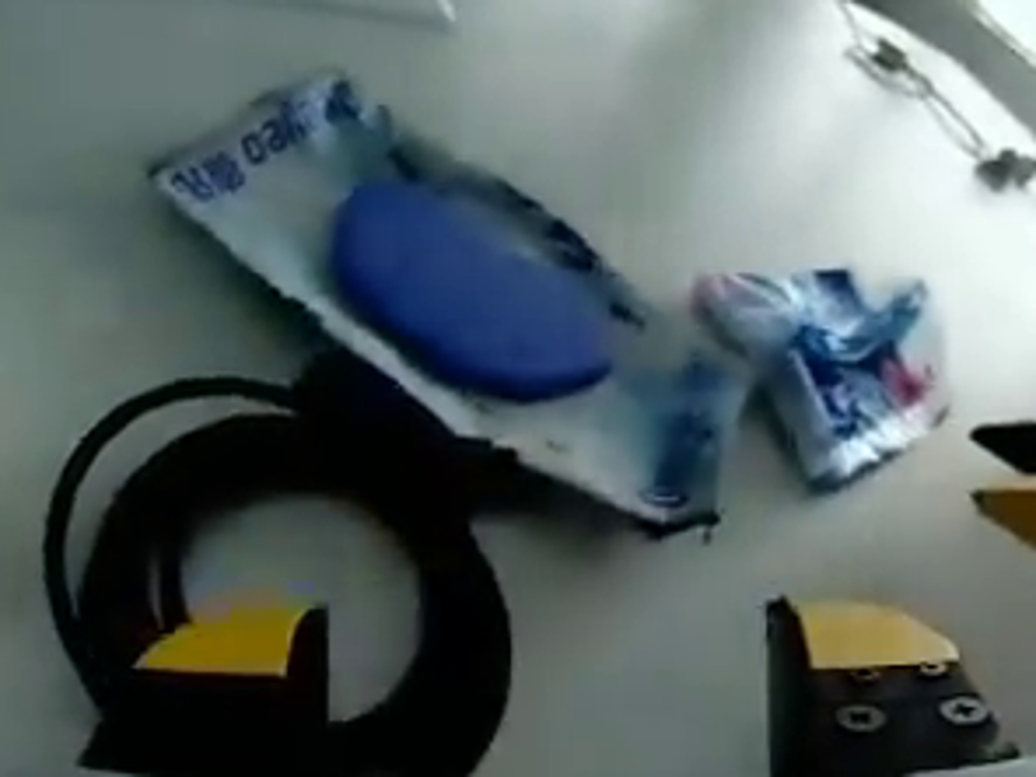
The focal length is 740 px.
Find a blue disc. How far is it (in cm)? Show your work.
Position in the image: (498, 323)
Opposite edges: (337, 221), (592, 380)
Size in pixels = √((592 − 337)² + (380 − 221)²) = 301 px
Actual size ≈ 10.1 cm
Distance from the camera = focal length × actual size ÷ size in pixels = 740 × 10.1 ÷ 301 = 24.8 cm
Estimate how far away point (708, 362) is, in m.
0.271
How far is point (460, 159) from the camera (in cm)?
29.9
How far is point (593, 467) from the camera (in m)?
0.210
